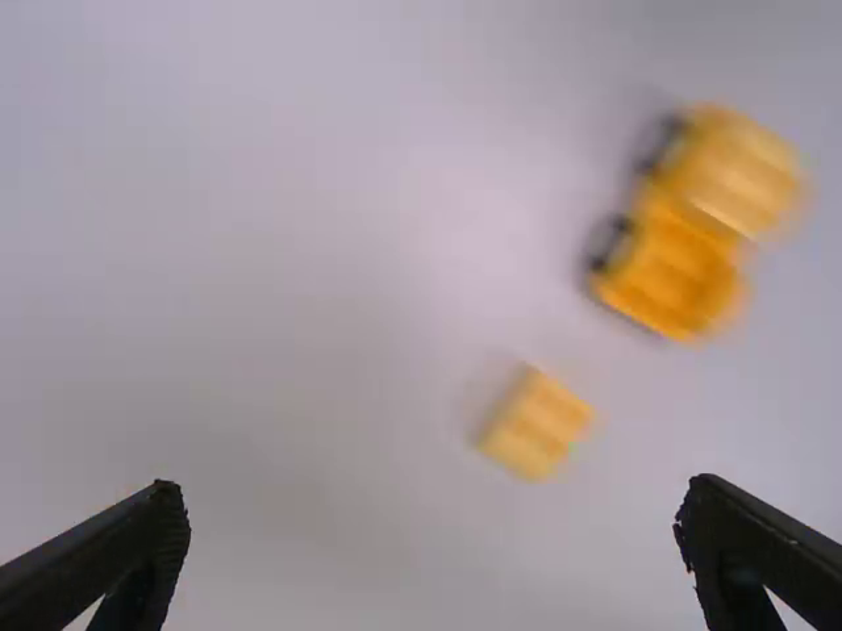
Turning the photo 90 degrees so its left edge becomes the bottom, would the car be above or below the gripper?
Answer:
Above.
Which way would a fan aimed from the block seen at 537,423 at the car push the air, right or left as seen by the camera?
Answer:
Right.
